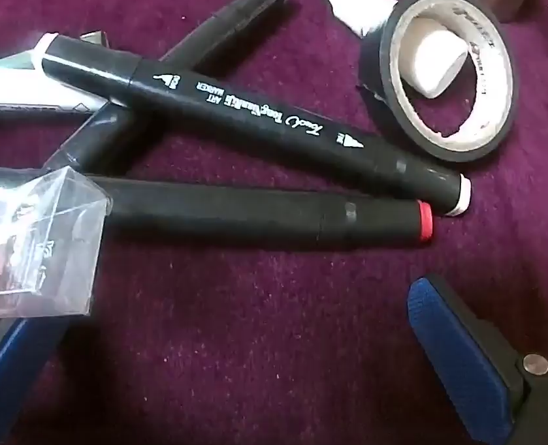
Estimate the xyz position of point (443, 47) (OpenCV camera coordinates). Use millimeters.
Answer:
(60, -58, 121)

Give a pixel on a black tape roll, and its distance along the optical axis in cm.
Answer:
(437, 77), 12.6 cm

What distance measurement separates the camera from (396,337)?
0.372 ft

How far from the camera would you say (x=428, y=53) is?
12.2cm

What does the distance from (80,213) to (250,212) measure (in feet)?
0.141

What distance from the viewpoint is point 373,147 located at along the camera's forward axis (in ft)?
0.371

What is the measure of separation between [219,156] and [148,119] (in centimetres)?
2.6

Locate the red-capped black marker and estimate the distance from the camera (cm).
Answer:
(258,214), 10.5 cm

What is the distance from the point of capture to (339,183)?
0.412ft

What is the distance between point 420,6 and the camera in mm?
108

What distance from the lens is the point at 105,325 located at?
108 millimetres

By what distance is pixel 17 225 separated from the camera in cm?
8.1

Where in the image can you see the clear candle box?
[10, 256]

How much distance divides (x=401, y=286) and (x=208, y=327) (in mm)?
58

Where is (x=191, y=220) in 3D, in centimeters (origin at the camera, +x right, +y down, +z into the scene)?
(-2.1, 0.0, 10.2)

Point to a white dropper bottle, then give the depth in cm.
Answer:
[356, 2], 13.9 cm

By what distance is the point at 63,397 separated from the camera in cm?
9.9

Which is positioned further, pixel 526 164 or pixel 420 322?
pixel 526 164

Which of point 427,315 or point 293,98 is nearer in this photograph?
point 427,315
